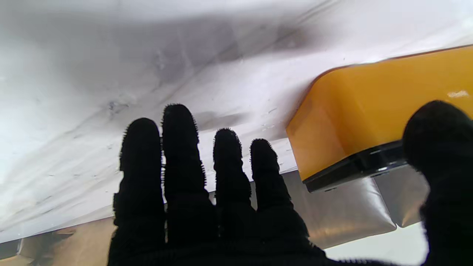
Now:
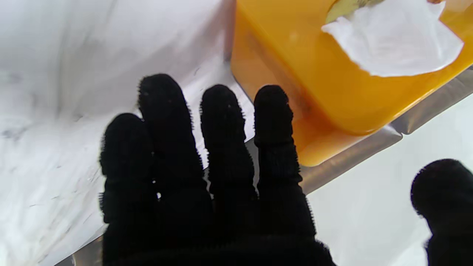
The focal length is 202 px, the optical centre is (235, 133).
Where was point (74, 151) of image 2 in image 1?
hidden
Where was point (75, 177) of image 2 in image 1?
[110, 162]
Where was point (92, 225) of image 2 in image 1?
[69, 215]
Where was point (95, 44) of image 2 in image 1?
[236, 64]
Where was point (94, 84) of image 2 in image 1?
[205, 92]
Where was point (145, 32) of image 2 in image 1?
[271, 69]
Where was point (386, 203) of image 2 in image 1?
out of view
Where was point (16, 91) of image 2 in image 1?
[153, 75]
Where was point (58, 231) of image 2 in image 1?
[39, 209]
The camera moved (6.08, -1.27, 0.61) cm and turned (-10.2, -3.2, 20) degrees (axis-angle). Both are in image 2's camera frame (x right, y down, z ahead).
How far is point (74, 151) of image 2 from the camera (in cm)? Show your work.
In image 1: hidden, so can't triangulate
Depth ≈ 16.5 cm
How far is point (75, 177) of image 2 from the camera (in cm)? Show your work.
In image 1: (110, 162)
Lens distortion: small
Corrected for the turn = (110, 162) rotated by (10.2, 3.2, -20) degrees = (138, 163)
Shift in x = 138 - 75 = 63 px
Pixels from centre = 138 - 235 = -97 px
Depth = (focal length * move right - pixels from centre * move ahead) / shift = (202 * 6.08 - (-97) * 0.61) / 63 = (1228.16 - (-59.17)) / 63 = 1287.33 / 63 = 20.4 cm
